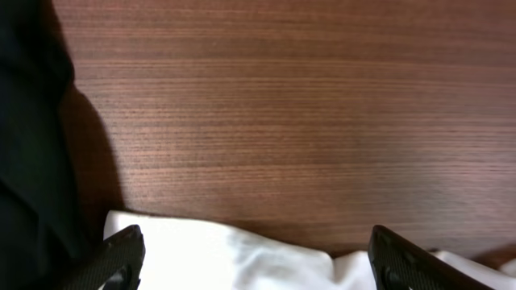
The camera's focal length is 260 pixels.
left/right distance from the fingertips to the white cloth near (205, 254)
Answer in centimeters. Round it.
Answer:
3 centimeters to the left
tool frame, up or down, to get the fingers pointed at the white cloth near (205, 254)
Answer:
down
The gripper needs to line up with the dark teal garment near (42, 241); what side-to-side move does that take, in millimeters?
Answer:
118 millimeters to the left
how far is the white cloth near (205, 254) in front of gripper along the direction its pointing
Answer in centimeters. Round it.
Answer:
4 centimeters
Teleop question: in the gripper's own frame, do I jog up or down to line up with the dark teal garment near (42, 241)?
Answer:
down
